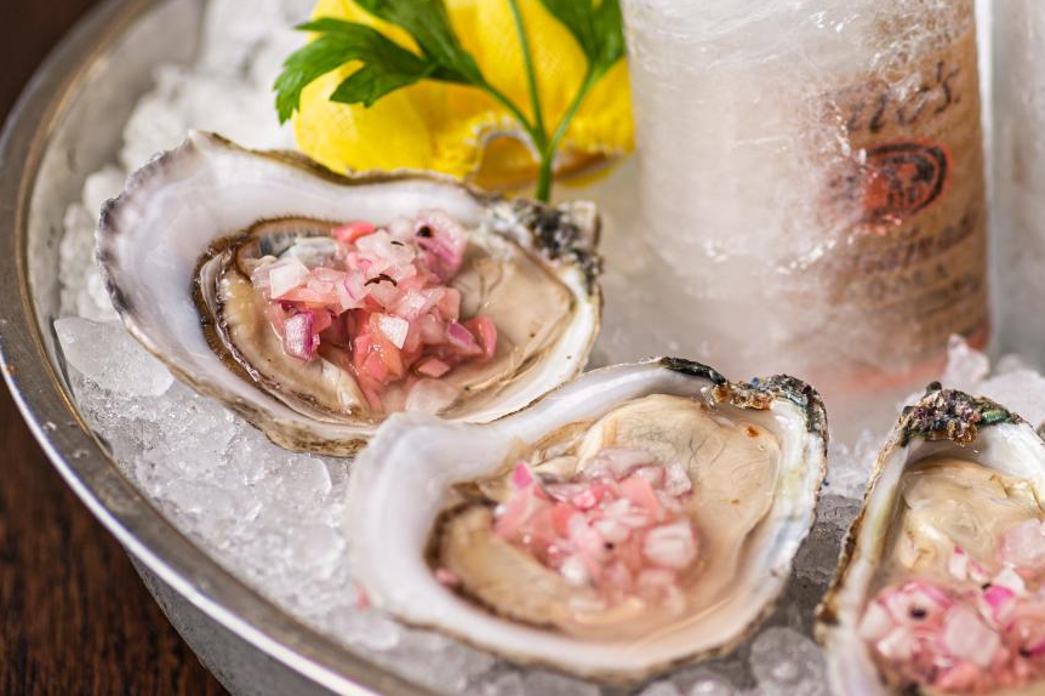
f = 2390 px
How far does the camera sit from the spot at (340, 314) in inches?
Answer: Close to 15.3 inches.
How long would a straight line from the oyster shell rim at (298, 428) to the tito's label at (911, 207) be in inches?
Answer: It's about 4.5 inches.
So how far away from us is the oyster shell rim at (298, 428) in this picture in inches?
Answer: Maybe 14.6 inches.
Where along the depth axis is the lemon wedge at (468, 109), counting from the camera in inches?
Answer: Its depth is about 18.1 inches.
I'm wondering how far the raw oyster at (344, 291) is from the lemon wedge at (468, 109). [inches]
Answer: Around 3.2 inches.
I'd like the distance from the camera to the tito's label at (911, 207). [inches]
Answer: Around 16.3 inches.
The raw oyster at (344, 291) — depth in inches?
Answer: About 15.2 inches from the camera.
